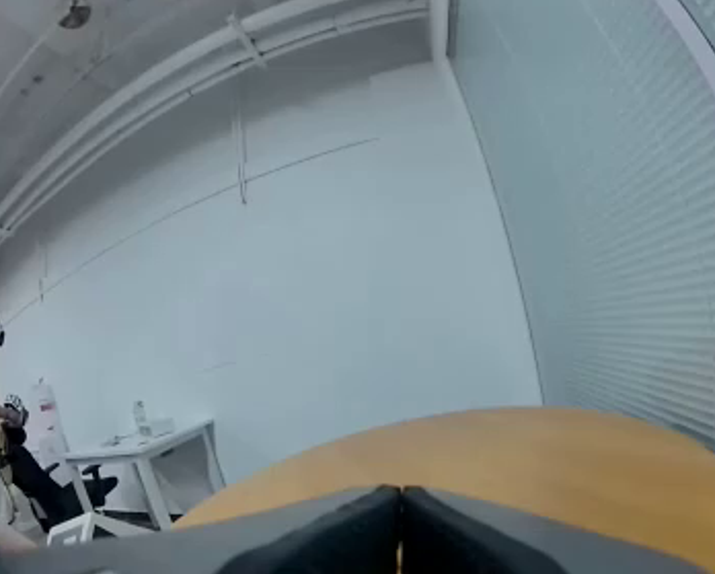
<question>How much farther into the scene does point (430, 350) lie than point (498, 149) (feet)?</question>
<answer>Around 1.3 feet</answer>
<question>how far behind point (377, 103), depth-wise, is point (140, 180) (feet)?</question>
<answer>Around 1.3 feet</answer>
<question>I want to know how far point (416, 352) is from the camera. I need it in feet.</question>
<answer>Around 5.4 feet</answer>
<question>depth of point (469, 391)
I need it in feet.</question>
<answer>Around 5.0 feet</answer>
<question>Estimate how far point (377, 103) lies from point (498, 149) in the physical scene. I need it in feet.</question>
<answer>Around 3.5 feet</answer>
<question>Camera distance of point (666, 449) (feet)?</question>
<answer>Around 1.0 feet</answer>
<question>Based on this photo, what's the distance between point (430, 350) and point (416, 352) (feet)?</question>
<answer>Around 0.3 feet</answer>
